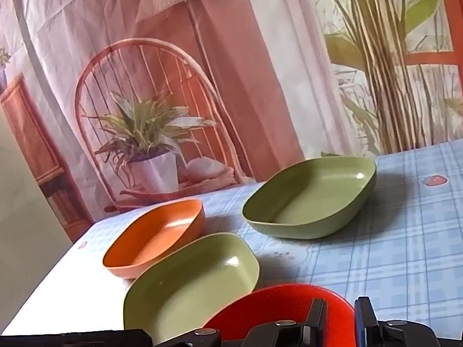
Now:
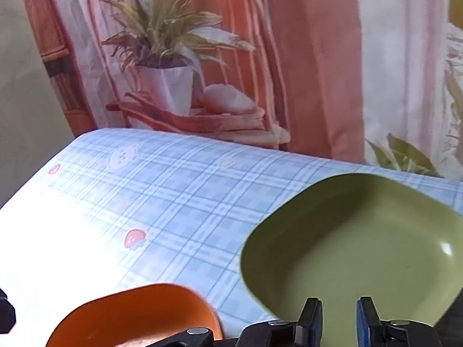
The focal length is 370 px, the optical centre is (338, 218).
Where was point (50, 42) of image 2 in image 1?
[44, 165]
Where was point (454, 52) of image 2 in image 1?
[341, 80]
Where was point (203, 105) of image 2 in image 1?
[188, 178]
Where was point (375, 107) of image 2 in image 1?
[306, 137]
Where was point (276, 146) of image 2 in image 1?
hidden
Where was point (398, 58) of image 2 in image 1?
[309, 98]
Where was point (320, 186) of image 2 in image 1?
[279, 174]
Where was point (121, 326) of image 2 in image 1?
[172, 276]
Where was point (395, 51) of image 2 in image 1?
[306, 94]
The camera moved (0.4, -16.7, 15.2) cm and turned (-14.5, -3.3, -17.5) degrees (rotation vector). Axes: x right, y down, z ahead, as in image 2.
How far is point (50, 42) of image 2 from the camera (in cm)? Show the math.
Same point in image 1: (44, 165)
Lens distortion: too large to triangulate
Estimated depth ≈ 59.2 cm
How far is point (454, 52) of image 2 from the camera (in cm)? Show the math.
Same point in image 1: (341, 80)
Lens distortion: too large to triangulate
Estimated depth ≈ 33.7 cm
